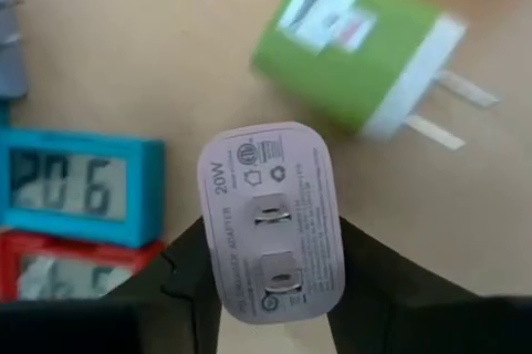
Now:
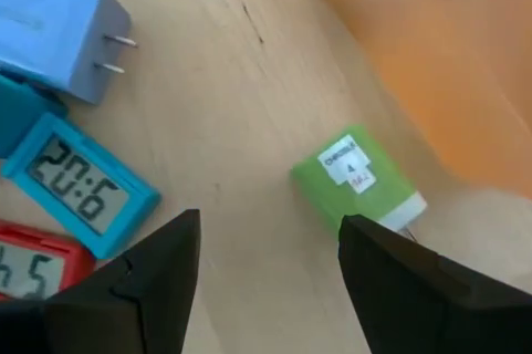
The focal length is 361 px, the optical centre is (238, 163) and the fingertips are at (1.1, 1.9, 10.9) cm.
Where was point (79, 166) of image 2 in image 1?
[57, 165]
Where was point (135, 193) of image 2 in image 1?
[127, 152]
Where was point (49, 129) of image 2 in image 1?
[2, 148]
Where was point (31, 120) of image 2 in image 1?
out of view
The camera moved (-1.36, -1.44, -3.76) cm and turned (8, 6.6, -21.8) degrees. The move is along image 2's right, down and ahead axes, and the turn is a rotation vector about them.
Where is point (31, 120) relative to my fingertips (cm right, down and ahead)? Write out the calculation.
Match in image 1: out of view, so can't triangulate
Depth ≈ 15.0 cm
Right of the camera = (x - centre x) · depth / focal length = (31 - 238) · 15.0 / 361 = -8.6 cm
Down from the camera = (y - centre y) · depth / focal length = (120 - 163) · 15.0 / 361 = -1.8 cm
Offset = (right, down, depth) - fingertips = (-8.6, -1.8, 15.0) - (1.1, 1.9, 10.9) = (-9.7, -3.7, 4.1) cm
Between the fingers? no
